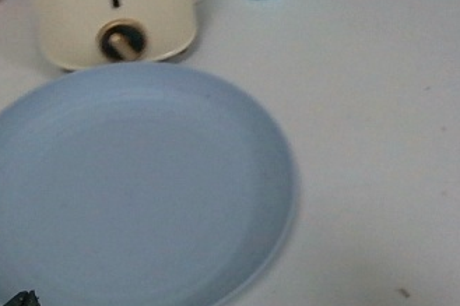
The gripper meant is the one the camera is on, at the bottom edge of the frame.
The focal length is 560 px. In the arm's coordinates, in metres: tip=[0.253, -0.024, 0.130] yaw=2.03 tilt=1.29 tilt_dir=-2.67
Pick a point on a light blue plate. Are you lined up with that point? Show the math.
Light blue plate: at (127, 192)
Spot straight below the gripper: below the image
Error right in the image ≈ -0.062 m
Error up in the image ≈ 0.204 m
Image right, in the arm's axes = (cos(yaw), sin(yaw)) = (cos(2.03), sin(2.03)) = (-0.443, 0.896)
Image up, in the arm's axes = (-sin(yaw), cos(yaw)) = (-0.896, -0.443)
Move = error right × image right + error up × image up = -0.062 × (-0.443, 0.896) + 0.204 × (-0.896, -0.443) = (-0.155, -0.146) m
Target = tip + move = (0.253, -0.024) + (-0.155, -0.146) = (0.098, -0.170) m
Distance to move = √((-0.155)² + (-0.146)²) = 0.213 m
Lined up (within 0.02 m)? 0.213 ≥ 0.02, so no
